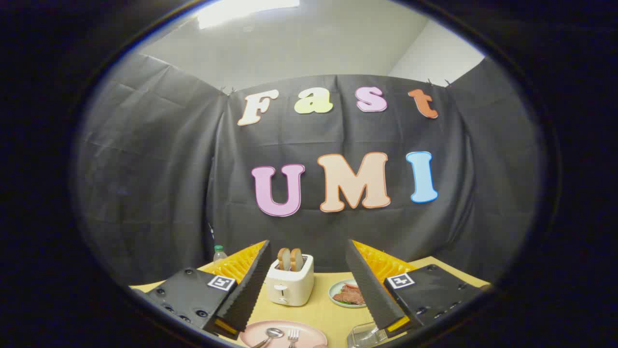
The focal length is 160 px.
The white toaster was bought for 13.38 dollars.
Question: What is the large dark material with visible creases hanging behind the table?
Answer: A black cloth backdrop

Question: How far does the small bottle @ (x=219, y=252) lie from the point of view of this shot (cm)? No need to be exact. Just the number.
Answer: 40

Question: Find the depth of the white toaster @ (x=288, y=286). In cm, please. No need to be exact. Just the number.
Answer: 33

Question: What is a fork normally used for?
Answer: It is used to pick up and eat food.

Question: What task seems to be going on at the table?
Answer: A gripper seems to be being used to prepare or serve a breakfast.

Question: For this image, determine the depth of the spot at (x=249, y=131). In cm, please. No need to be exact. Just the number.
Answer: 92

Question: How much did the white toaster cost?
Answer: 13.38 dollars

